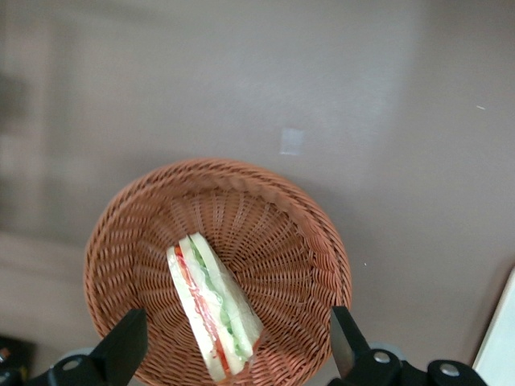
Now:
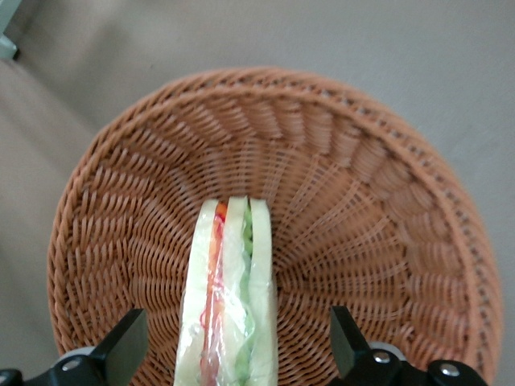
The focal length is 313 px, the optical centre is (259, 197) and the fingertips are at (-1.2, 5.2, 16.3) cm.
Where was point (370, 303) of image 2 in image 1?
[292, 272]
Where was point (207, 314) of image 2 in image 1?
[198, 307]
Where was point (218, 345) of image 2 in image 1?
[209, 316]
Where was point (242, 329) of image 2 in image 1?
[217, 303]
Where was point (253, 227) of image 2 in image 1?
[198, 250]
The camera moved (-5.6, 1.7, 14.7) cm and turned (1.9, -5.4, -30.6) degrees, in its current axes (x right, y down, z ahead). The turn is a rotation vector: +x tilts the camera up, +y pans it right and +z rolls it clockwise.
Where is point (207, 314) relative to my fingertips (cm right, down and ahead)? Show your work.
In image 1: (198, 307)
Lens distortion: small
Corrected for the turn = (198, 307) rotated by (-1.9, 5.4, 30.6) degrees = (177, 277)
Shift in y = 277 − 314 = -37 px
Pixels from centre = 277 − 197 = 80 px
Depth = (focal length × move down − pixels from centre × move ahead) / shift = (313 × 1.7 − 80 × 14.7) / (-37) = (532.1 − 1176) / (-37) = -643.9 / (-37) = 17.4 cm
Right of the camera = (x − centre x) × depth / focal length = (207 − 259) × 17.4 / 313 = -2.9 cm
Down from the camera = (y − centre y) × depth / focal length = (314 − 197) × 17.4 / 313 = 6.5 cm
From the fingertips = (right, down, depth) − fingertips = (-2.9, 6.5, 17.4) − (-1.2, 5.2, 16.3) = (-1.7, 1.3, 1.1) cm
Between the fingers? maybe
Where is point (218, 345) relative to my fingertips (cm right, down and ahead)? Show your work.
In image 1: (209, 316)
Lens distortion: small
Corrected for the turn = (209, 316) rotated by (-1.9, 5.4, 30.6) degrees = (182, 291)
Shift in y = 291 − 345 = -54 px
Pixels from centre = 291 − 197 = 94 px
Depth = (focal length × move down − pixels from centre × move ahead) / shift = (313 × 1.7 − 94 × 14.7) / (-54) = (532.1 − 1381.8) / (-54) = -849.7 / (-54) = 15.7 cm
Right of the camera = (x − centre x) × depth / focal length = (218 − 259) × 15.7 / 313 = -2.1 cm
Down from the camera = (y − centre y) × depth / focal length = (345 − 197) × 15.7 / 313 = 7.4 cm
From the fingertips = (right, down, depth) − fingertips = (-2.1, 7.4, 15.7) − (-1.2, 5.2, 16.3) = (-0.9, 2.2, -0.6) cm
Between the fingers? no
